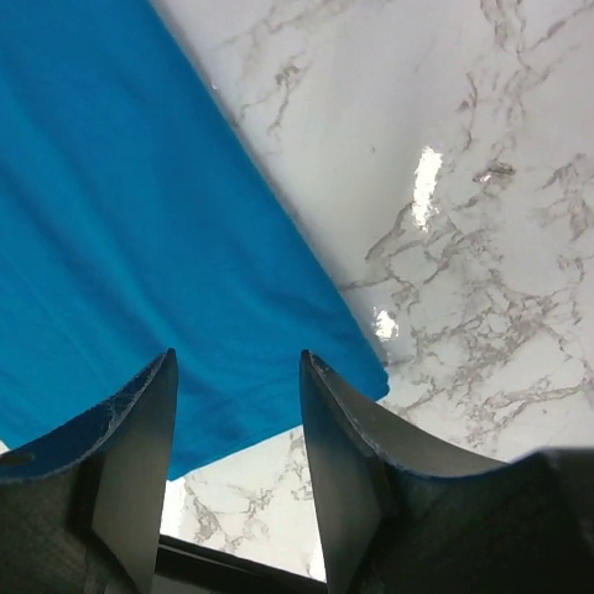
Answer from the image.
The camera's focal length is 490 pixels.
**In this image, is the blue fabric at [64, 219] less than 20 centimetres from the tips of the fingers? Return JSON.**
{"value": true}

